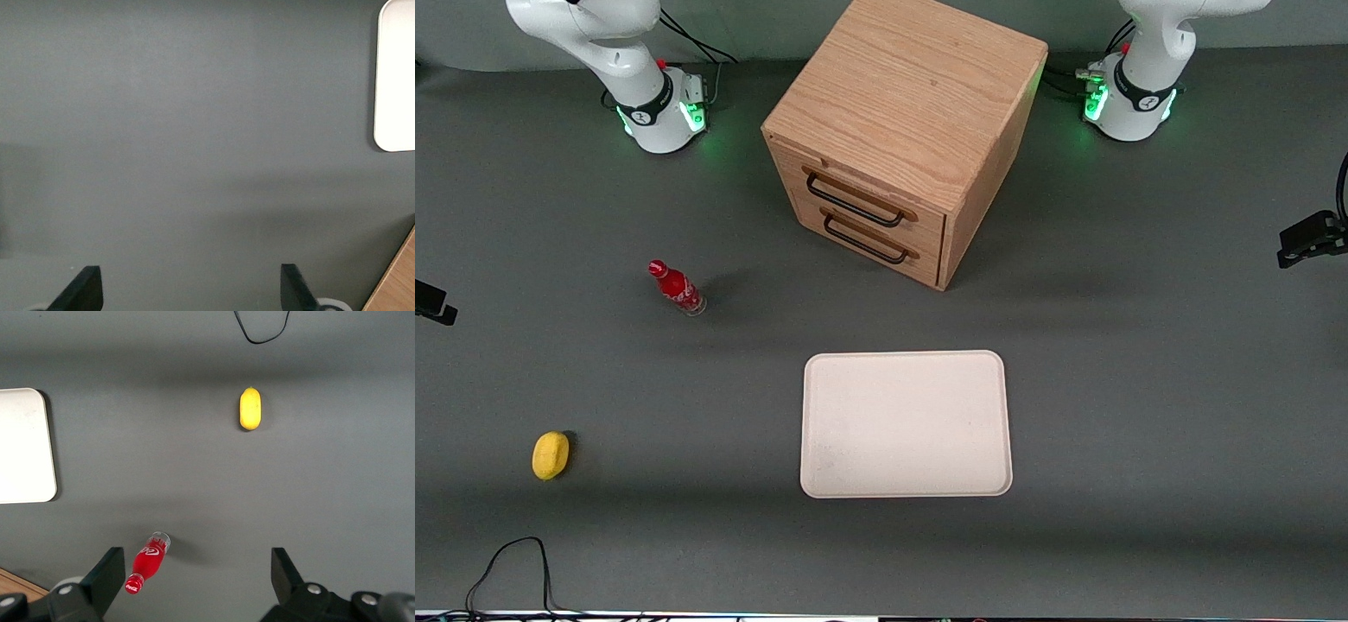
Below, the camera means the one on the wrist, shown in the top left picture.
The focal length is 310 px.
How far from the camera would you say the point at (102,31) is? Answer: Approx. 54.0 centimetres
So how far away from us is the point at (169,265) in this picture? Answer: Approx. 61.1 centimetres
What's the range from the camera to the point at (148,12)? Answer: Approx. 53.4 centimetres
The point at (317,284) — depth? Answer: Approx. 61.4 centimetres
How far into the scene is the point at (233,232), counting from the camera? Answer: Approx. 59.8 centimetres
From where this photo was taken, how far away is the point at (385,167)? Answer: Approx. 57.2 centimetres
I want to know how far the point at (174,293) is from the camera. Answer: Approx. 62.2 centimetres
